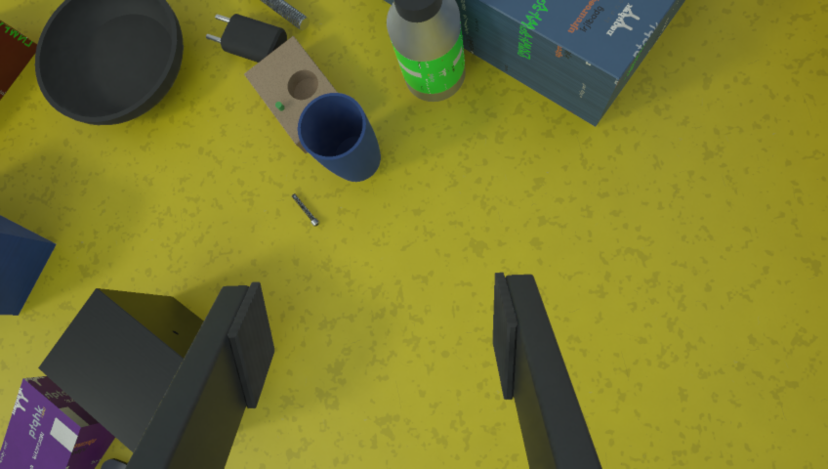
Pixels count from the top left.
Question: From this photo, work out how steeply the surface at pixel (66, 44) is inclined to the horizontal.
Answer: 51 degrees

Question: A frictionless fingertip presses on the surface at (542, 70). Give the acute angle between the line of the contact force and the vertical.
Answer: 90 degrees

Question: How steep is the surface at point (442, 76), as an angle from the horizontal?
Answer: 90 degrees

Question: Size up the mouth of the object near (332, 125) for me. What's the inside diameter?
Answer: 43 millimeters

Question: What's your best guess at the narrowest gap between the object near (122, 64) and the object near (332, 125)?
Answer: 138 millimeters

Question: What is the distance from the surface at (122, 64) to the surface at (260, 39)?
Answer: 129 millimeters

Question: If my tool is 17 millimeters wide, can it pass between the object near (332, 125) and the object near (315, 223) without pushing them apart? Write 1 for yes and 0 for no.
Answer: 1

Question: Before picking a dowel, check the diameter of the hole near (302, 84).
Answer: 25 millimeters

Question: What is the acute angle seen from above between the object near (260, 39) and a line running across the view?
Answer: 22 degrees

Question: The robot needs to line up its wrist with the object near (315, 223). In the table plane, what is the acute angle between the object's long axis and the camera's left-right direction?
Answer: 50 degrees

